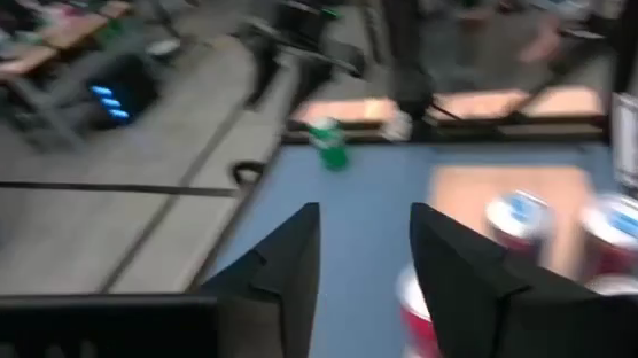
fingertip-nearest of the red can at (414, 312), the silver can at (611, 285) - The red can
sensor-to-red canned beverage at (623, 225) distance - 288mm
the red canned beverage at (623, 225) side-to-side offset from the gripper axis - 219mm to the right
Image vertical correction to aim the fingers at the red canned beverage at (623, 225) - Down
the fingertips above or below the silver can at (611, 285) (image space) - Above
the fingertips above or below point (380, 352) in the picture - Above
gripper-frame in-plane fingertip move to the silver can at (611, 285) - 205mm to the right and 136mm down
